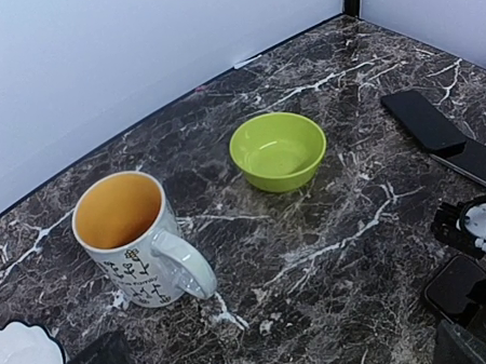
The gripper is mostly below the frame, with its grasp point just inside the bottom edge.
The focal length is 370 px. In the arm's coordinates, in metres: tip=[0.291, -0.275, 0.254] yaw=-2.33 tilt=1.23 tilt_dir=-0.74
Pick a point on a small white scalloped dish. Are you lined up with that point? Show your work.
Small white scalloped dish: pixel (17, 355)
Spot straight below the gripper: below the picture
Gap right in the picture ≈ -0.290 m
Gap up in the picture ≈ 0.036 m
Picture right, in the arm's axes = (cos(yaw), sin(yaw)) = (cos(-2.33), sin(-2.33)) = (-0.688, -0.725)
Picture up, in the arm's axes = (-sin(yaw), cos(yaw)) = (0.725, -0.688)
Move = gap right * picture right + gap up * picture up = -0.290 * (-0.688, -0.725) + 0.036 * (0.725, -0.688) = (0.226, 0.185) m
Target = tip + move = (0.291, -0.275) + (0.226, 0.185) = (0.517, -0.090) m
Distance to move = sqrt(0.226^2 + 0.185^2) = 0.292 m
Lined up (within 0.02 m)? 0.292 >= 0.02, so no
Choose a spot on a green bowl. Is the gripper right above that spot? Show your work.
Green bowl: pixel (277, 148)
Spot straight below the gripper: below the picture
Gap right in the picture ≈ -0.013 m
Gap up in the picture ≈ 0.329 m
Picture right, in the arm's axes = (cos(yaw), sin(yaw)) = (cos(-2.33), sin(-2.33)) = (-0.688, -0.725)
Picture up, in the arm's axes = (-sin(yaw), cos(yaw)) = (0.725, -0.688)
Move = gap right * picture right + gap up * picture up = -0.013 * (-0.688, -0.725) + 0.329 * (0.725, -0.688) = (0.247, -0.217) m
Target = tip + move = (0.291, -0.275) + (0.247, -0.217) = (0.538, -0.492) m
Distance to move = sqrt(0.247^2 + (-0.217)^2) = 0.329 m
Lined up (within 0.02 m)? 0.329 >= 0.02, so no
